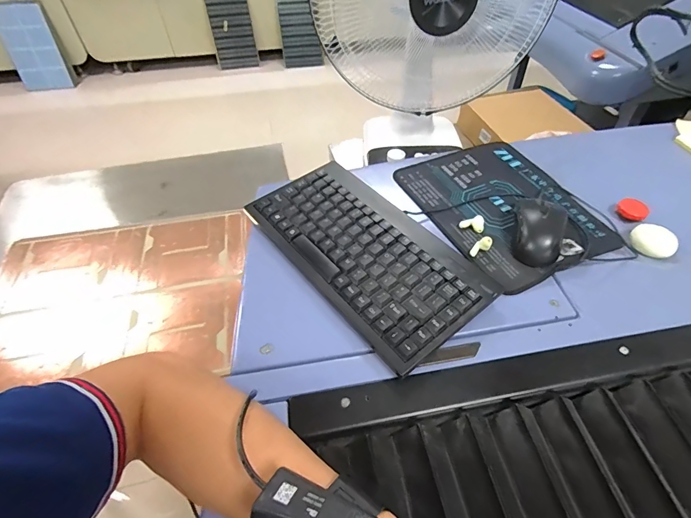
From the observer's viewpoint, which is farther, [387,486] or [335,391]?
[335,391]

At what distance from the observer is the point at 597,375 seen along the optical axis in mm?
357

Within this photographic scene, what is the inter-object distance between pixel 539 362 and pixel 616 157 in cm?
42.7

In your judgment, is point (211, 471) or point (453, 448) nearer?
point (211, 471)

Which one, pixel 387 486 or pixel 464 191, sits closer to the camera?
pixel 387 486

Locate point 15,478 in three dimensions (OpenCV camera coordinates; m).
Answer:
(-0.158, 0.105, 0.196)

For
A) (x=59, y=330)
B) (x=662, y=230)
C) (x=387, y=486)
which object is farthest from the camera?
(x=59, y=330)

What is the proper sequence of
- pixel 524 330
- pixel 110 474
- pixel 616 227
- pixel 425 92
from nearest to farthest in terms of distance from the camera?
pixel 110 474 < pixel 524 330 < pixel 616 227 < pixel 425 92

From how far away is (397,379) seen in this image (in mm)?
357

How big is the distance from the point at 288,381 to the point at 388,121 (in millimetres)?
871

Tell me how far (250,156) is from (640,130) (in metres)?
0.909

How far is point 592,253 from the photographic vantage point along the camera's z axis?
447 mm

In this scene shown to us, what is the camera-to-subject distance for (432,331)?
0.367 m

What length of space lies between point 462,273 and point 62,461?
348 mm

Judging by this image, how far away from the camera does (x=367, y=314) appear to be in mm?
384

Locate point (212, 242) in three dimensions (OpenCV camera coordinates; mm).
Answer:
(-270, -34, 811)

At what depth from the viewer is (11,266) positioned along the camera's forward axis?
791mm

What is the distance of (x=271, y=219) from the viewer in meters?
0.482

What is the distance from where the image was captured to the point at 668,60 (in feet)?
3.660

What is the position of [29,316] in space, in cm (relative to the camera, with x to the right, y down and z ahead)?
(-56.0, 10.2, 72.5)

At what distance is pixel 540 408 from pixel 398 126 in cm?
84.4

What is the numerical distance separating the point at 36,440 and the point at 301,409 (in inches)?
7.34

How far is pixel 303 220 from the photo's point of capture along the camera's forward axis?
0.477 meters
